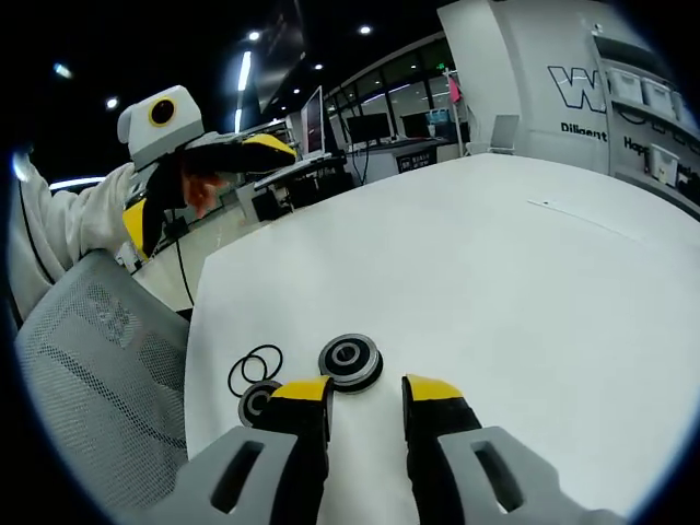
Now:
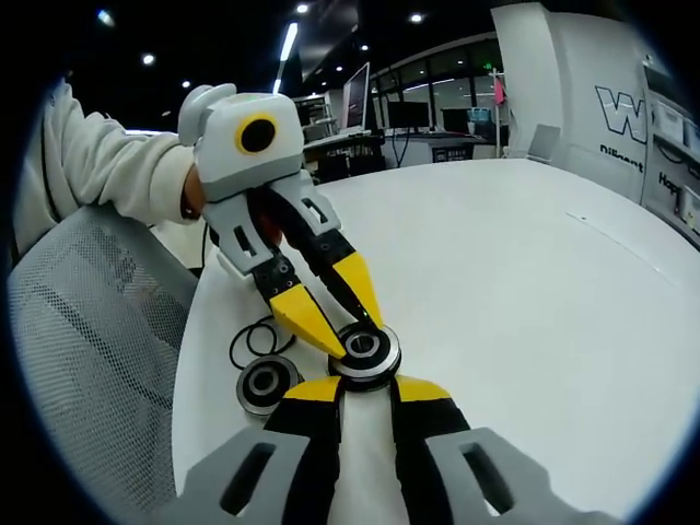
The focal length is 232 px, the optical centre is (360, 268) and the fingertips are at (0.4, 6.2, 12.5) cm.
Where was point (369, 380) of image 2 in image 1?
[353, 383]
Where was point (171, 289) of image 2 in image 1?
[164, 334]
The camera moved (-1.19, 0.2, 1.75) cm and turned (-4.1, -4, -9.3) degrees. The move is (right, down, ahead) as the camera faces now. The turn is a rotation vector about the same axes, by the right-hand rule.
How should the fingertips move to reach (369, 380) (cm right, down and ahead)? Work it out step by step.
Same point in image 1: (353, 383)
Lens distortion: too large to triangulate
Estimated depth ~ 11.4 cm
Right of the camera ~ 0.5 cm
Down from the camera ~ 6.0 cm
From the fingertips = (right, down, depth) - fingertips = (0.5, 6.0, 11.4) - (0.4, 6.2, 12.5) = (0.1, -0.2, -1.1) cm
Between the fingers? yes
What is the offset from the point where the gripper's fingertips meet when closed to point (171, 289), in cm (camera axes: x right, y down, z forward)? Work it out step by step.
Same point in image 1: (164, 334)
Lens distortion: too large to triangulate
Estimated depth ~ 22.0 cm
Right of the camera ~ -23.9 cm
Down from the camera ~ 2.6 cm
From the fingertips = (right, down, depth) - fingertips = (-23.9, 2.6, 22.0) - (0.4, 6.2, 12.5) = (-24.3, -3.6, 9.5) cm
Between the fingers? no
